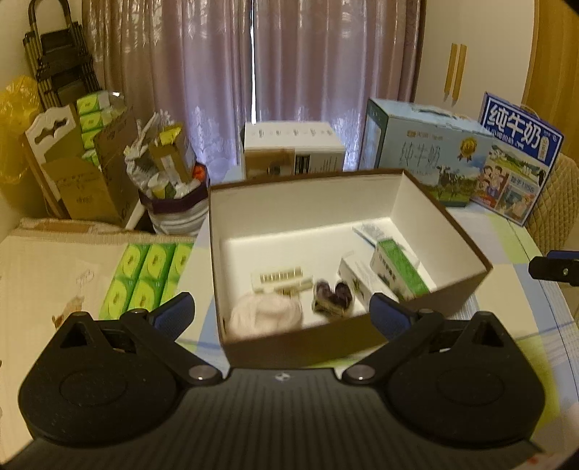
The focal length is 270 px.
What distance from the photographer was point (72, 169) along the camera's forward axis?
0.745 metres

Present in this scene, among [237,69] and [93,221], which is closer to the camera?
[93,221]

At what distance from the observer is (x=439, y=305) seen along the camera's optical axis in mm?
290

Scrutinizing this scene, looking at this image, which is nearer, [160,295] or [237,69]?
[160,295]

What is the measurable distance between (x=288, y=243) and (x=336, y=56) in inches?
46.34

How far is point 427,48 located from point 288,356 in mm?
1381

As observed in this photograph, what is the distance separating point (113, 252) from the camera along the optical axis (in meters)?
0.806

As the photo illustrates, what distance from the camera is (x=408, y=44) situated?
1.009m

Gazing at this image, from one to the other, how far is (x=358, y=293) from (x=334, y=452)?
1.161 feet

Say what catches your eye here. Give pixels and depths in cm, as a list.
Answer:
- green carton (398, 268): 36.1 cm
- small dark purple packet (331, 295): 33.9 cm
- white carton (356, 277): 37.2 cm

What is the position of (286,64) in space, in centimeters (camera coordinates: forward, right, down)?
(118.6, 0.9, -84.8)

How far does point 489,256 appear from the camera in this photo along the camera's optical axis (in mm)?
450

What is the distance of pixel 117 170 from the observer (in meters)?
0.898

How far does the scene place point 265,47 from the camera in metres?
1.112

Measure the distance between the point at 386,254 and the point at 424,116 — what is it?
289mm

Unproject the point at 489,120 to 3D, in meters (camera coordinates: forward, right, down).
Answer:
(0.455, 0.478, -0.258)

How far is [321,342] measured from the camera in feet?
0.837

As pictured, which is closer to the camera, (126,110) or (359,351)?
(359,351)
